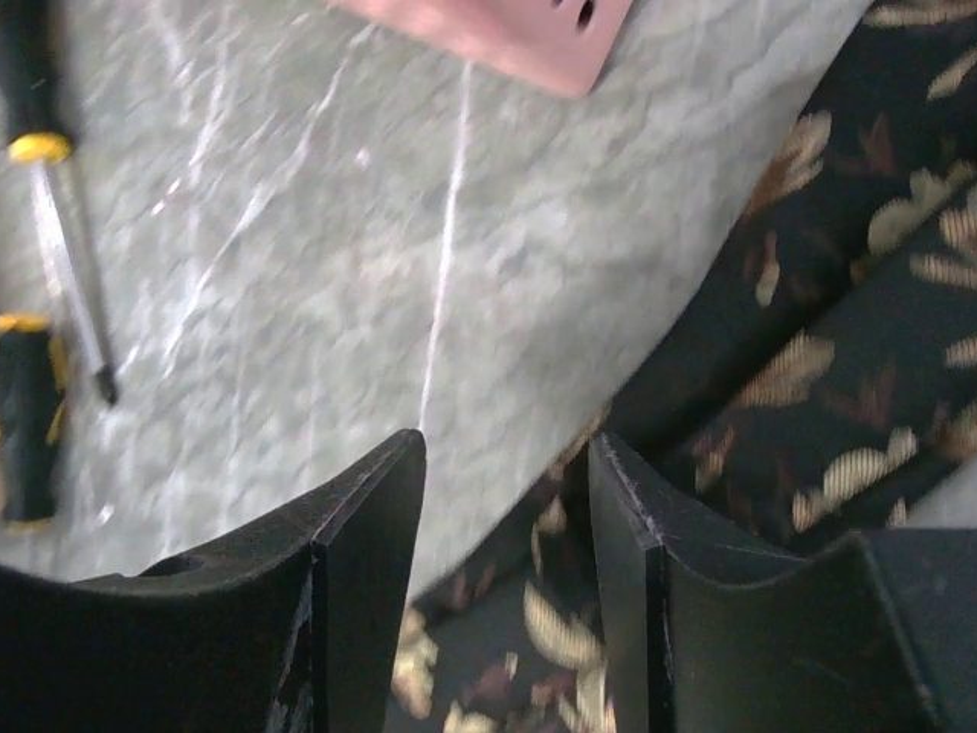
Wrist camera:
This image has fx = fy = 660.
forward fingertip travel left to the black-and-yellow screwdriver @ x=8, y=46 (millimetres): 163
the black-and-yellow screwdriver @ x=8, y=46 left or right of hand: left
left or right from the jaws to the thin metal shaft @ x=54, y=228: left
